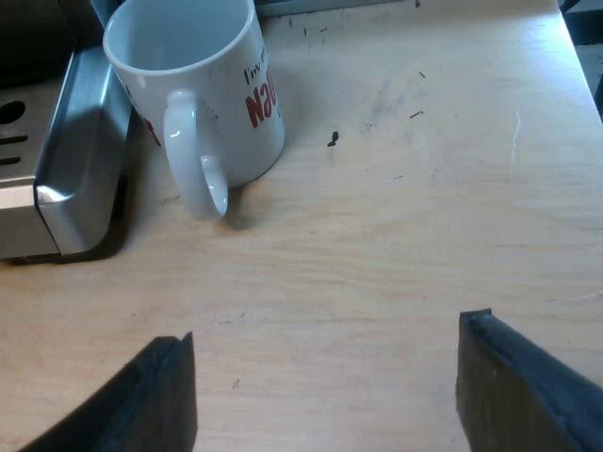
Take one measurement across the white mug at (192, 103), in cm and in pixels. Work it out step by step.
Real size ≈ 7.4 cm
Edge pixels: (142, 116), (271, 84)
Size in pixels = √((271 − 142)² + (116 − 84)²) = 133 px
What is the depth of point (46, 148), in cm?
31.7
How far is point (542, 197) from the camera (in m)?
0.32
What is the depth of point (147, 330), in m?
0.31
